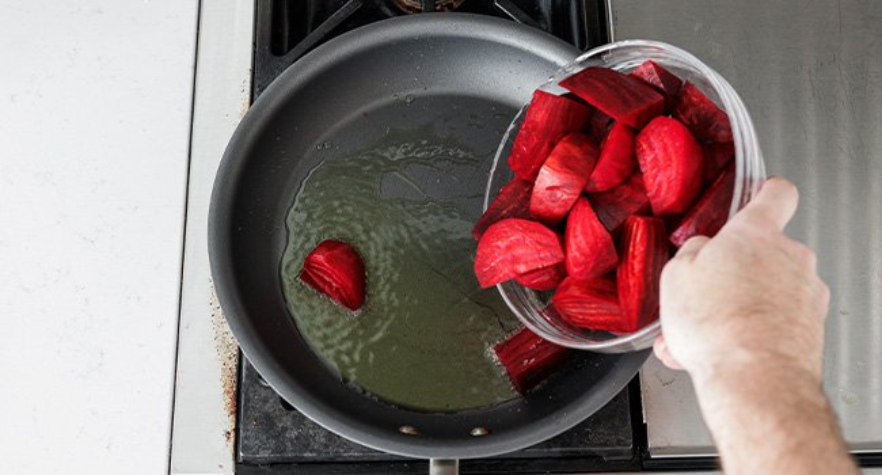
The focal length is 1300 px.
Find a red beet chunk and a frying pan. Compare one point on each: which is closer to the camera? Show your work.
Red beet chunk: pixel (641, 269), depth ~ 73.3 cm
Frying pan: pixel (356, 120), depth ~ 90.2 cm
Compare the depths: 73.3 < 90.2
Closer: red beet chunk
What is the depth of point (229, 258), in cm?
83.3
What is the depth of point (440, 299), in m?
0.85
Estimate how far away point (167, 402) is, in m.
0.87
